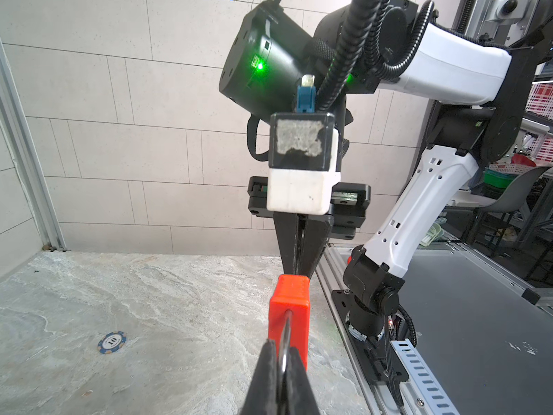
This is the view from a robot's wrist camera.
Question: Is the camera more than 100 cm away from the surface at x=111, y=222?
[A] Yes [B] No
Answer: B

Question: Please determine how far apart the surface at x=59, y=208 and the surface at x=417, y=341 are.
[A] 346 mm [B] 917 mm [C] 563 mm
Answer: B

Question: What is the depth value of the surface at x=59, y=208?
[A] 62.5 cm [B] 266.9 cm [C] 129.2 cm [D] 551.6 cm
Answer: A

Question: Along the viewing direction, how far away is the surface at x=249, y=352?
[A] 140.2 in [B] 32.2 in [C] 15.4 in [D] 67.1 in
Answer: C

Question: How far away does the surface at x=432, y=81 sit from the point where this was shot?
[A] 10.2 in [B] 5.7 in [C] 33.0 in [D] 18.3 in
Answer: A

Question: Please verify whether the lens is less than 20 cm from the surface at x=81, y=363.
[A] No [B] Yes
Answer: A

